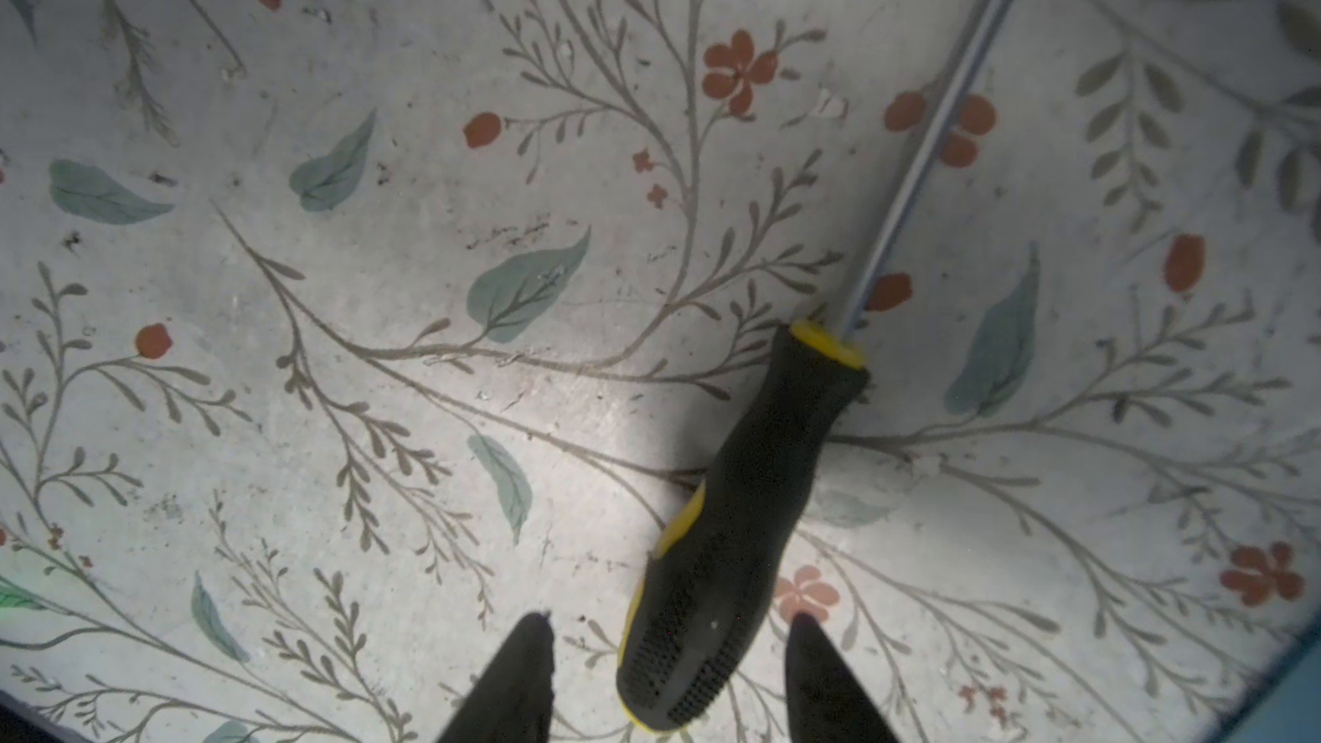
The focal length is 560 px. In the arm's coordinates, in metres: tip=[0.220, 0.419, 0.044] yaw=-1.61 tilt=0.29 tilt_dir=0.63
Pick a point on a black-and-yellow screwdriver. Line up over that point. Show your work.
Black-and-yellow screwdriver: pixel (763, 461)
Where the gripper would land: (672, 603)
Offset right in the image ≈ 0.015 m
Offset up in the image ≈ 0.025 m
Image right, in the arm's axes = (cos(yaw), sin(yaw)) = (cos(-1.61), sin(-1.61)) = (-0.039, -0.999)
Image up, in the arm's axes = (-sin(yaw), cos(yaw)) = (0.999, -0.039)
Move = offset right × image right + offset up × image up = 0.015 × (-0.039, -0.999) + 0.025 × (0.999, -0.039) = (0.024, -0.016) m
Goal = tip + move = (0.220, 0.419) + (0.024, -0.016) = (0.244, 0.403) m
Distance to move = √(0.024² + (-0.016)²) = 0.029 m
Lined up to begin with (within 0.02 m)? 0.029 ≥ 0.02, so no
